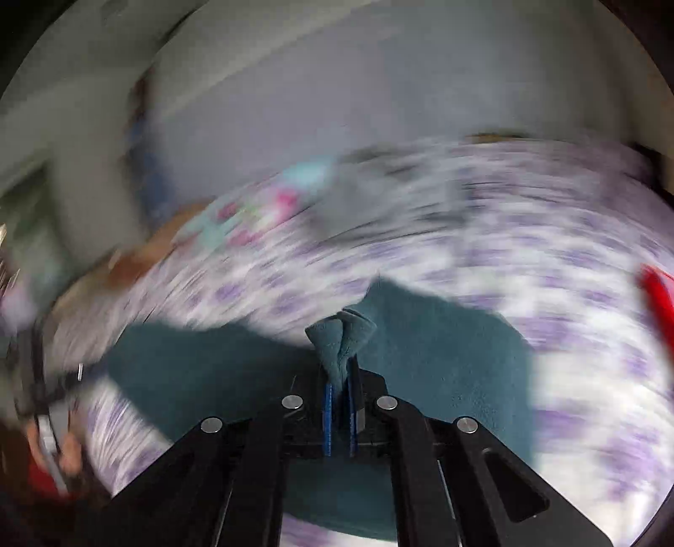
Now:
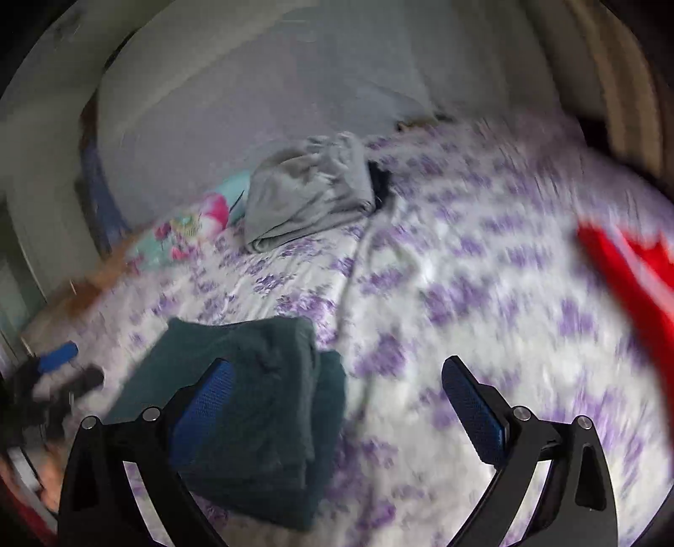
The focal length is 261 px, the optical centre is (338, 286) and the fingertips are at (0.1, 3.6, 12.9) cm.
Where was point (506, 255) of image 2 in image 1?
[582, 291]
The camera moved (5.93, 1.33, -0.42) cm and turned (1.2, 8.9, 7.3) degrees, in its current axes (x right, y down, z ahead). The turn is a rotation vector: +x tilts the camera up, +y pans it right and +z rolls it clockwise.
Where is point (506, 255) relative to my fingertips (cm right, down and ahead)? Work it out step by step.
Match in image 1: (582, 291)
Lens distortion: too large to triangulate
Estimated depth ≈ 23.1 cm
Right of the camera ≈ 17.7 cm
Down from the camera ≈ -3.3 cm
From the fingertips = (right, down, depth) - fingertips = (17.7, -3.3, 23.1) - (0.1, 3.6, 12.9) = (17.6, -6.9, 10.2) cm
Would closing now pinch that exact spot? no
